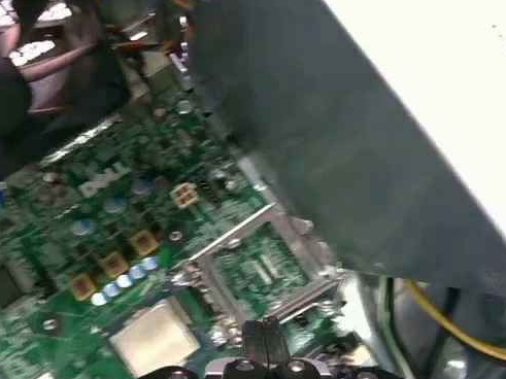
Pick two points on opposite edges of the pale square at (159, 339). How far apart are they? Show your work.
Physical size ≈ 3.3 cm
Opposite edges: (127, 364), (182, 323)
Size in pixels = √((182 − 127)² + (364 − 323)²) = 69 px
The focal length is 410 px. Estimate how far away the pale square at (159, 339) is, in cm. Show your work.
Distance from the camera = focal length × physical size / size in pixels = 410 × 3.3 / 69 = 19.6 cm
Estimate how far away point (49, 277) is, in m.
0.205
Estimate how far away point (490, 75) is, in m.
0.089
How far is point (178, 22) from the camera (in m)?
0.176
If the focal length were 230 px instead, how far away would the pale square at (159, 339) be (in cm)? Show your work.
Distance from the camera = focal length × physical size / size in pixels = 230 × 3.3 / 69 = 11.0 cm
